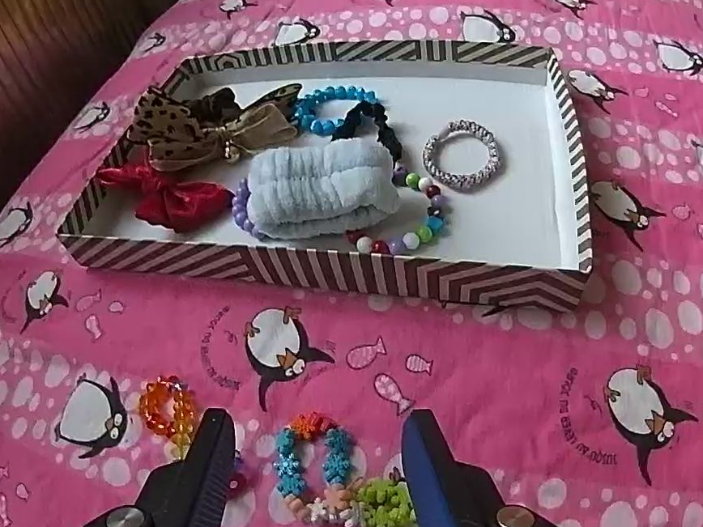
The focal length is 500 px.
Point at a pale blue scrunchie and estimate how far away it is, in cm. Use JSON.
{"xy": [316, 195], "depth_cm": 27.1}
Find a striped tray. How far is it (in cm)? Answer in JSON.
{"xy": [329, 272], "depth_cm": 26.2}
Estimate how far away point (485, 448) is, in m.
0.211
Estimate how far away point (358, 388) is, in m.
0.243
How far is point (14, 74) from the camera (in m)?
0.510
